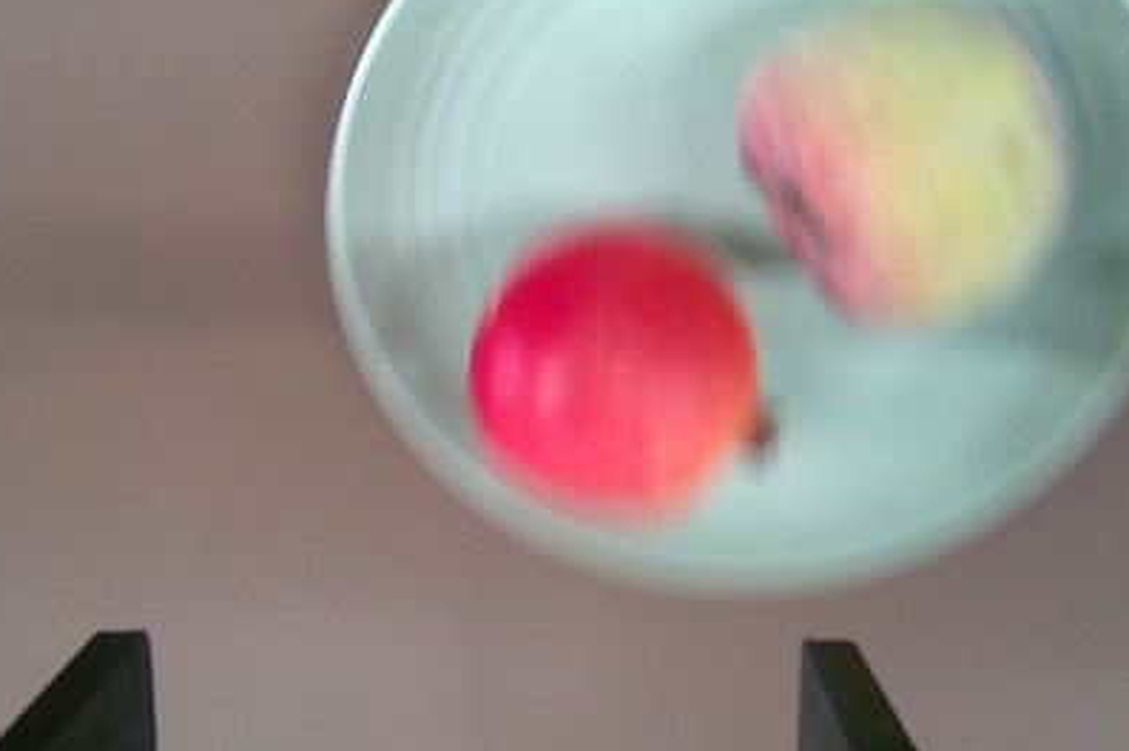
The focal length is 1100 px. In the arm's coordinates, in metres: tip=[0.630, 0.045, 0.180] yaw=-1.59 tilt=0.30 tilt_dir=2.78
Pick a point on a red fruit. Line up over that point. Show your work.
Red fruit: at (612, 357)
Spot straight below the gripper: (556, 328)
Gap right in the picture ≈ 0.014 m
Gap up in the picture ≈ -0.007 m
Picture right, in the arm's axes = (cos(yaw), sin(yaw)) = (cos(-1.59), sin(-1.59)) = (-0.019, -1.000)
Picture up, in the arm's axes = (-sin(yaw), cos(yaw)) = (1.000, -0.019)
Move = gap right × picture right + gap up × picture up = 0.014 × (-0.019, -1.000) + (-0.007) × (1.000, -0.019) = (-0.007, -0.014) m
Target = tip + move = (0.630, 0.045) + (-0.007, -0.014) = (0.623, 0.031) m
Length of the move = √((-0.007)² + (-0.014)²) = 0.016 m
Lined up to begin with (within 0.02 m)? 0.016 < 0.02, so yes
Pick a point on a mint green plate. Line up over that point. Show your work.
Mint green plate: at (555, 61)
Spot straight below the gripper: (556, 328)
Gap right in the picture ≈ -0.005 m
Gap up in the picture ≈ 0.051 m
Picture right, in the arm's axes = (cos(yaw), sin(yaw)) = (cos(-1.59), sin(-1.59)) = (-0.019, -1.000)
Picture up, in the arm's axes = (-sin(yaw), cos(yaw)) = (1.000, -0.019)
Move = gap right × picture right + gap up × picture up = -0.005 × (-0.019, -1.000) + 0.051 × (1.000, -0.019) = (0.051, 0.004) m
Target = tip + move = (0.630, 0.045) + (0.051, 0.004) = (0.681, 0.049) m
Length of the move = √(0.051² + 0.004²) = 0.051 m
Lined up to begin with (within 0.02 m)? 0.051 ≥ 0.02, so no
